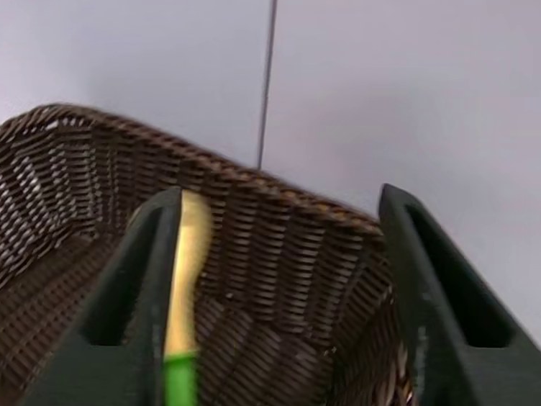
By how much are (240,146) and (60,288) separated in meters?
0.177

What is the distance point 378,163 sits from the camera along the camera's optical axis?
27.1 centimetres

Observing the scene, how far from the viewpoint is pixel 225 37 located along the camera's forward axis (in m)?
0.290

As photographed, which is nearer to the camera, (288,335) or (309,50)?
(309,50)

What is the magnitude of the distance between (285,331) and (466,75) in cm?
21.7

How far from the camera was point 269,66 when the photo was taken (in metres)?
0.282

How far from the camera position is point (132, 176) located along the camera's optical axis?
1.219ft

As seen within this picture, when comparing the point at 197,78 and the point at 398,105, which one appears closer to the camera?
the point at 398,105

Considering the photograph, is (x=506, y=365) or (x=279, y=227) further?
(x=279, y=227)

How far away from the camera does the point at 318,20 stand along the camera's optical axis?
252 millimetres

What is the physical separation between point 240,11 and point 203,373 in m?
0.235

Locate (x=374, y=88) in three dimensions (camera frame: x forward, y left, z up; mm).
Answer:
(253, -54, 60)

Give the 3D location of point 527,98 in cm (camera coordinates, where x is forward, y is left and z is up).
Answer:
(21.8, -11.4, 4.6)

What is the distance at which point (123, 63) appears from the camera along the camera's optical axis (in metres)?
0.345

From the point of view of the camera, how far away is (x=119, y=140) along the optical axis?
0.362 m

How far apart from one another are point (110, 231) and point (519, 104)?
32.3 centimetres

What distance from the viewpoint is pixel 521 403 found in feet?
0.247

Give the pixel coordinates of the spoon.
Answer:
(188, 282)
